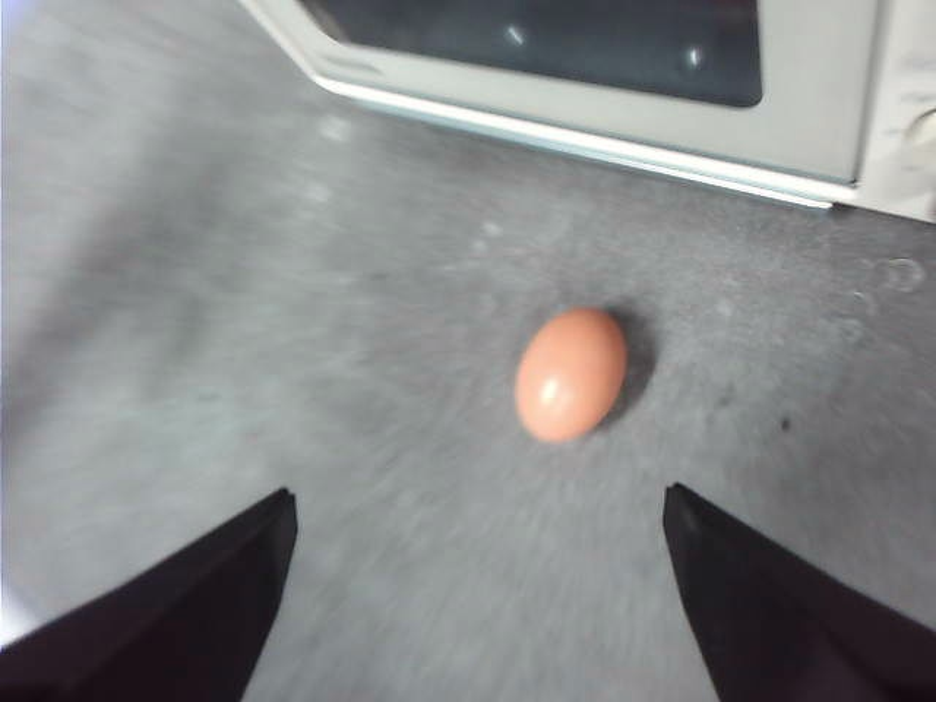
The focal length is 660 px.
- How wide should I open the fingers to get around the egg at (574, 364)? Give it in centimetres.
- 4.5 cm
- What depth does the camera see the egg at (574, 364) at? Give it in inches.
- 10.5 in
